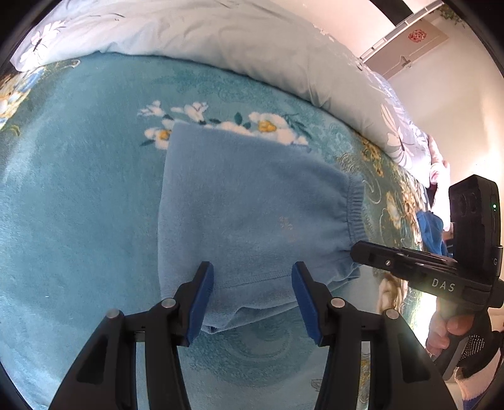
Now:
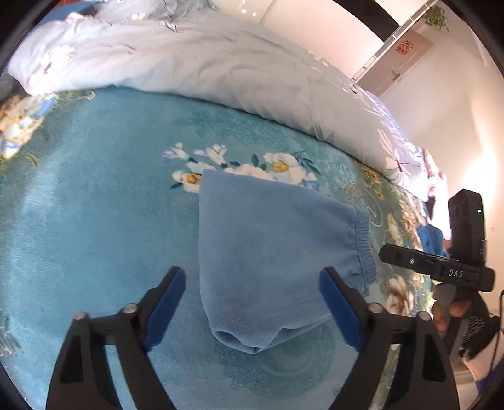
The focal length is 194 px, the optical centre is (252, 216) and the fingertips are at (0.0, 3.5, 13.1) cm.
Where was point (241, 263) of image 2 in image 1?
[202, 226]
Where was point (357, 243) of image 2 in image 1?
[349, 215]
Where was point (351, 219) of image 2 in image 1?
[343, 187]
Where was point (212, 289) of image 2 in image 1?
[166, 254]
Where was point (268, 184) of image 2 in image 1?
[246, 140]
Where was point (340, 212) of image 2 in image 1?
[331, 178]
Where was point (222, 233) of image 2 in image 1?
[183, 191]
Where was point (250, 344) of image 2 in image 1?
[205, 321]
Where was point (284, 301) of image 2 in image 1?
[249, 275]
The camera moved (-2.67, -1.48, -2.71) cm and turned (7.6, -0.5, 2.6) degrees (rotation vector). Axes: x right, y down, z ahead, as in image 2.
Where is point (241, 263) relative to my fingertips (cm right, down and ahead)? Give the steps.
Same point in image 1: (202, 226)
Lens distortion: small
Corrected for the turn = (202, 226) rotated by (-7.6, 0.5, -2.6) degrees = (204, 254)
Disparity in x = 204 - 241 = -37 px
Pixels from centre = 204 - 252 = -48 px
Depth = (focal length × move right - pixels from centre × move ahead) / disparity = (194 × (-2.67) - (-48) × (-2.71)) / (-37) = (-517.98 - 130.08) / (-37) = -648.06 / (-37) = 17.5 cm
Right of the camera = (x - centre x) × depth / focal length = (241 - 252) × 17.5 / 194 = -1.0 cm
Down from the camera = (y - centre y) × depth / focal length = (263 - 216) × 17.5 / 194 = 4.2 cm
From the fingertips = (right, down, depth) - fingertips = (-1.0, 4.2, 17.5) - (0.0, 3.5, 13.1) = (-1.0, 0.7, 4.4) cm
Between the fingers? no
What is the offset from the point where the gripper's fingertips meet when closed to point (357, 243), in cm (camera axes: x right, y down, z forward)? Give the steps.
Same point in image 1: (349, 215)
Lens distortion: too large to triangulate
Estimated depth ≈ 23.6 cm
Right of the camera ≈ 14.6 cm
Down from the camera ≈ 3.7 cm
From the fingertips = (right, down, depth) - fingertips = (14.6, 3.7, 23.6) - (0.0, 3.5, 13.1) = (14.6, 0.2, 10.5) cm
Between the fingers? no
